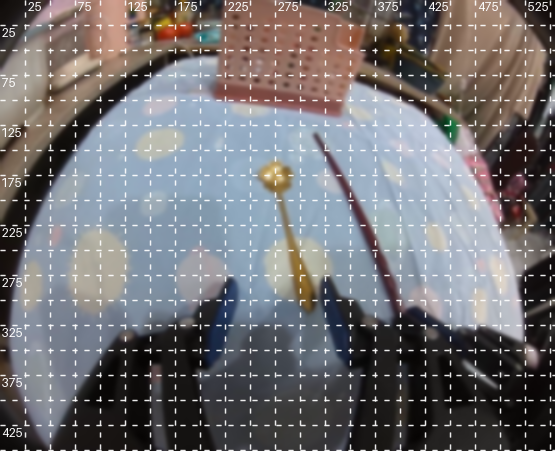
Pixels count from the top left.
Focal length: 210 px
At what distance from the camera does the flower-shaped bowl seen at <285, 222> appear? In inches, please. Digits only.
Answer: 6.2
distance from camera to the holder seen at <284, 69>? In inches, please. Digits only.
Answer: 8.3
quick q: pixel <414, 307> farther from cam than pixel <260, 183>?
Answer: No.
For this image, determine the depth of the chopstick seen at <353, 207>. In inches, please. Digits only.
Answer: 6.9
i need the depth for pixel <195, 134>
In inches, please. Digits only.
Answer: 7.7
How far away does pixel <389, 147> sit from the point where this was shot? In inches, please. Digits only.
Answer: 9.8
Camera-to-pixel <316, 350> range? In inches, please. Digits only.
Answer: 4.4
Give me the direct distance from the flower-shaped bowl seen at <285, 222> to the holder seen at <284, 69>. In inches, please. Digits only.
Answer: 7.7
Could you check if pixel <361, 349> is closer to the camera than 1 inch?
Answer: No.
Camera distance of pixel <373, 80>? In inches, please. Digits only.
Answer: 20.2
